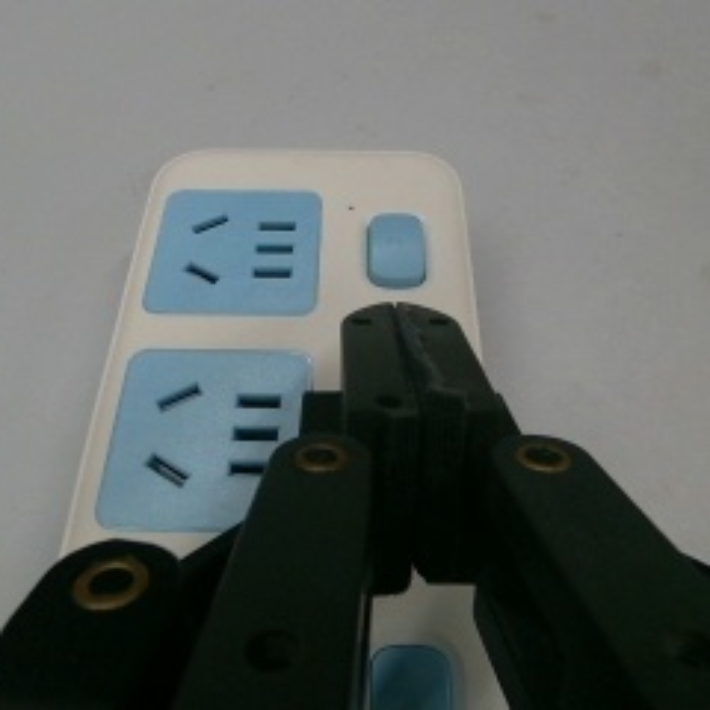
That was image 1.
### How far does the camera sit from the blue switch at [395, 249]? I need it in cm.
about 12.9 centimeters

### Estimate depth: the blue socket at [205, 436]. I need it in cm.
about 11.0 centimeters

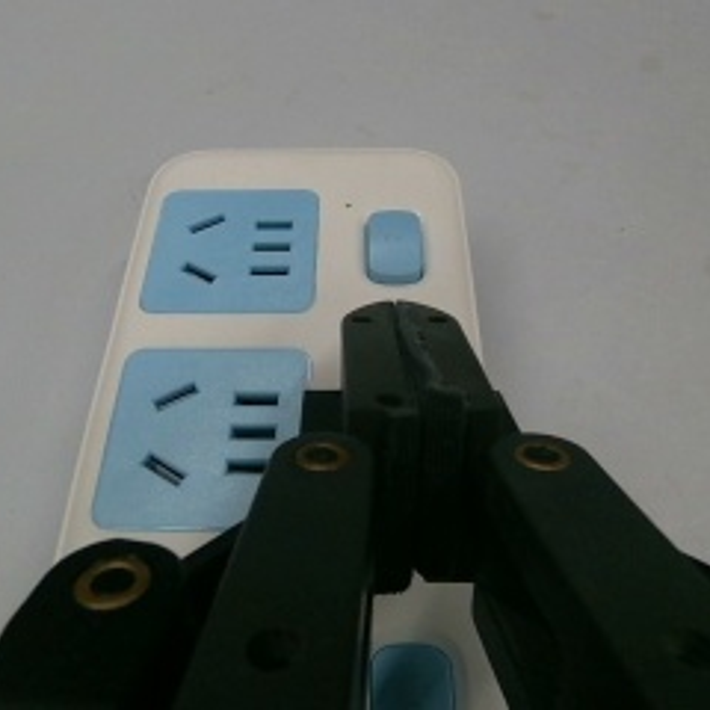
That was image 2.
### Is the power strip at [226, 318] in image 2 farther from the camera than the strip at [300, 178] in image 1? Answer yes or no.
no

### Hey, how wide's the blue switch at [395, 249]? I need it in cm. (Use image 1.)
about 1.1 centimeters

